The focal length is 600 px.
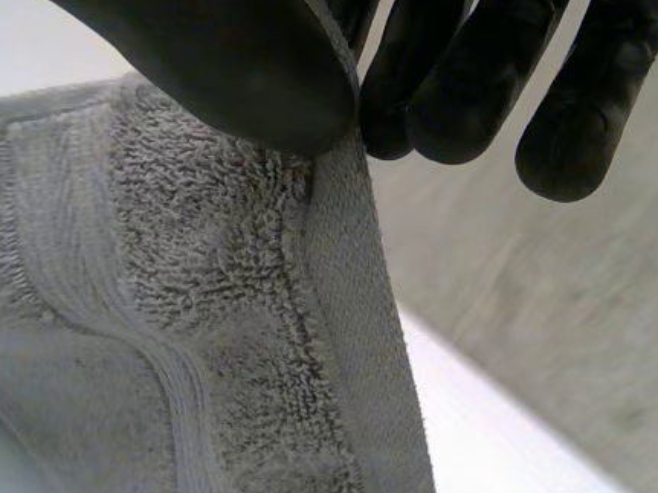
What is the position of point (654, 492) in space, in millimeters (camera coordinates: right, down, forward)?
(338, 256, 617)

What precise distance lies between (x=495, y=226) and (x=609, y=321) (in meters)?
0.166

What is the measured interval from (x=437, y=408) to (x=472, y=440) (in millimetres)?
49

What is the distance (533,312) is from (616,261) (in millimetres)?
112

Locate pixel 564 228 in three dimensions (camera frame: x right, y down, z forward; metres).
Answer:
(0.263, -0.020, 0.658)

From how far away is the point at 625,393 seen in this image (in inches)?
24.75

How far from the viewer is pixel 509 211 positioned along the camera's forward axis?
2.292ft

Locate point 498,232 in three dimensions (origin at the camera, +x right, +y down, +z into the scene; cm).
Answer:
(20.3, -1.6, 71.0)

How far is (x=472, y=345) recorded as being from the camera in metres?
0.744

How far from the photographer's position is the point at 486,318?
0.729 meters

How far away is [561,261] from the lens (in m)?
0.663

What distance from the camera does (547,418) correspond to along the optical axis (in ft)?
2.255

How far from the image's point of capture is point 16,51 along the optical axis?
0.776 meters

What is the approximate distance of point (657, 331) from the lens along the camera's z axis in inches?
23.73

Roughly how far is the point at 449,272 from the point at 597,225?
0.195 m

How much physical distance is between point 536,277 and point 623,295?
0.320ft

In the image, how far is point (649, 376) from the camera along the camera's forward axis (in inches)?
24.05

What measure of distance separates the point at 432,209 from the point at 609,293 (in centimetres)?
23.8
